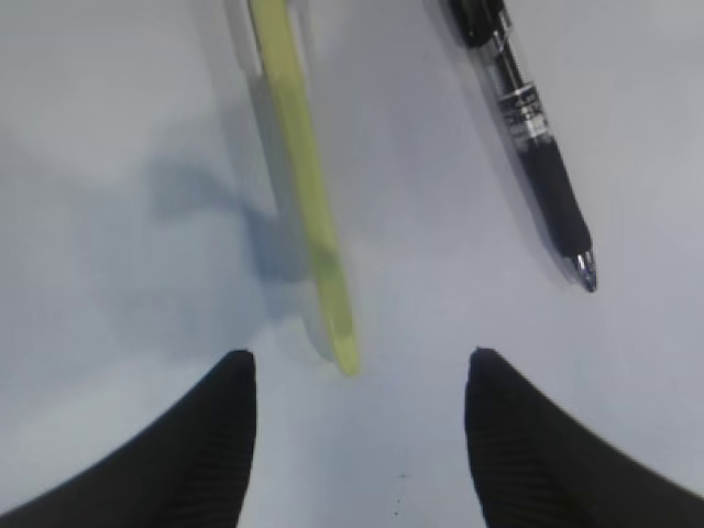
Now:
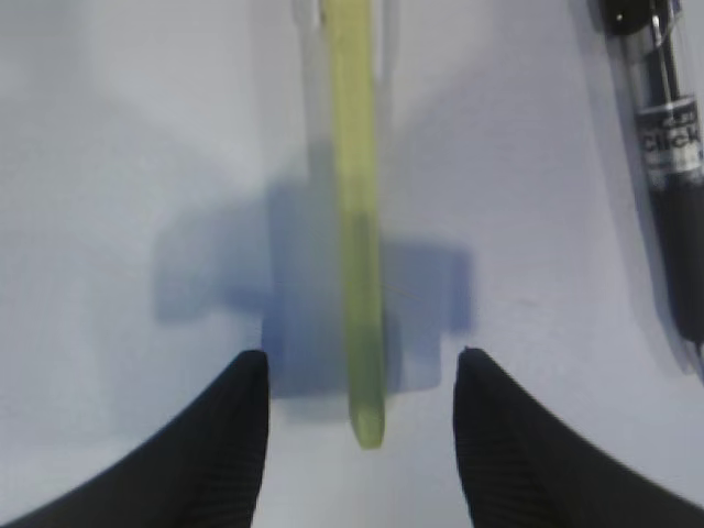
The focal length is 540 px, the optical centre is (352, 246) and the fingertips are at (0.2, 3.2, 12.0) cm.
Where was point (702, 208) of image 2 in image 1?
[555, 160]
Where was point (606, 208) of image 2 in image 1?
[490, 171]
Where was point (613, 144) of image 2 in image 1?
[485, 125]
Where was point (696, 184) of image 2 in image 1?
[547, 143]
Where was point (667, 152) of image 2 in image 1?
[522, 124]
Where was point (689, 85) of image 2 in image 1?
[528, 75]
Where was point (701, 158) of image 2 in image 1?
[546, 125]
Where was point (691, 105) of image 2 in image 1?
[531, 89]
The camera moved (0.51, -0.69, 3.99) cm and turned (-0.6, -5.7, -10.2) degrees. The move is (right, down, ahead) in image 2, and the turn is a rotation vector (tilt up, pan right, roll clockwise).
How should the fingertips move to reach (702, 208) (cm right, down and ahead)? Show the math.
Same point in image 1: (555, 160)
Lens distortion: small
Corrected for the turn = (555, 160) rotated by (0.6, 5.7, 10.2) degrees = (632, 194)
Shift in x = 632 - 702 = -70 px
Pixels from centre = 632 - 352 = 280 px
Depth = (focal length * move right - pixels from centre * move ahead) / shift = (540 * 0.51 - 280 * 3.99) / (-70) = (275.4 - 1117.2) / (-70) = -841.8 / (-70) = 12.0 cm
Right of the camera = (x - centre x) * depth / focal length = (702 - 352) * 12.0 / 540 = 7.8 cm
Down from the camera = (y - centre y) * depth / focal length = (208 - 246) * 12.0 / 540 = -0.8 cm
From the fingertips = (right, down, depth) - fingertips = (7.8, -0.8, 12.0) - (0.2, 3.2, 12.0) = (7.6, -4.0, 0.0) cm
Would closing now pinch that exact spot? no
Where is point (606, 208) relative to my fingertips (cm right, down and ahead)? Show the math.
Same point in image 1: (490, 171)
Lens distortion: small
Corrected for the turn = (490, 171) rotated by (0.6, 5.7, 10.2) degrees = (561, 194)
Shift in x = 561 - 606 = -45 px
Pixels from centre = 561 - 352 = 209 px
Depth = (focal length * move right - pixels from centre * move ahead) / shift = (540 * 0.51 - 209 * 3.99) / (-45) = (275.4 - 833.91) / (-45) = -558.51 / (-45) = 12.4 cm
Right of the camera = (x - centre x) * depth / focal length = (606 - 352) * 12.4 / 540 = 5.8 cm
Down from the camera = (y - centre y) * depth / focal length = (208 - 246) * 12.4 / 540 = -0.9 cm
From the fingertips = (right, down, depth) - fingertips = (5.8, -0.9, 12.4) - (0.2, 3.2, 12.0) = (5.6, -4.1, 0.4) cm
Would closing now pinch that exact spot? no
